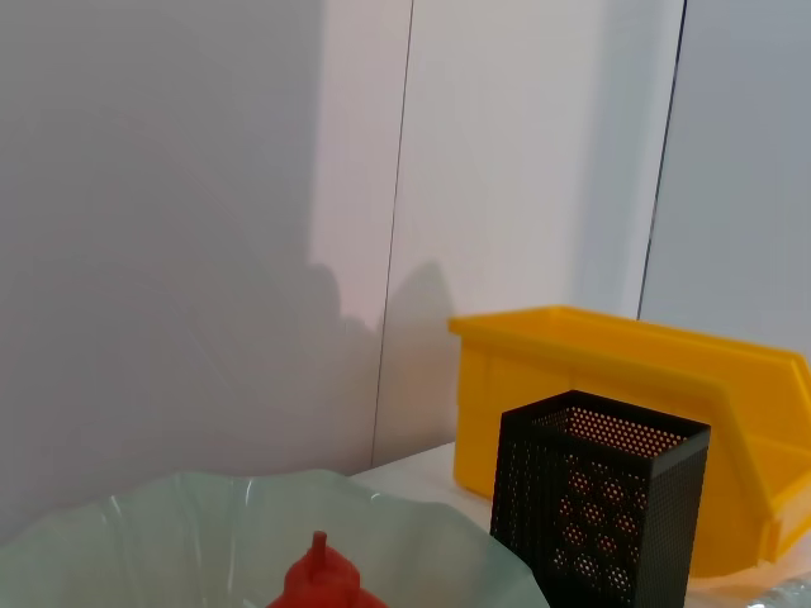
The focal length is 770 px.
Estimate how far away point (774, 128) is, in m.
0.750
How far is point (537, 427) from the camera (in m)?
0.336
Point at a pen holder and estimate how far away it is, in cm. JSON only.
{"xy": [596, 517], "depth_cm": 32.1}
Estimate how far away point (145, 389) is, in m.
0.439
